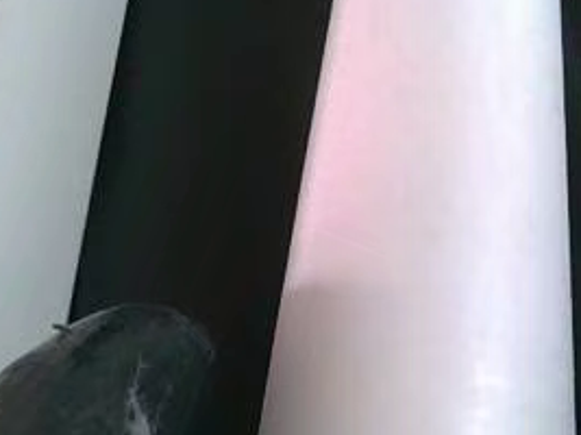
The spot at pixel x=279, y=331 lies at roughly 10.7 centimetres from the camera.
The estimated depth of the leg at x=440, y=179 from the camera is 10.2 centimetres.
Between the spot at pixel x=131, y=162 and the spot at pixel x=305, y=327, the one more in the foreground is the spot at pixel x=305, y=327.
In this image, the depth of the spot at pixel x=192, y=5 is roughly 17.0 centimetres.
Relative to the camera, the spot at pixel x=499, y=379 sits at a depth of 9.1 centimetres.
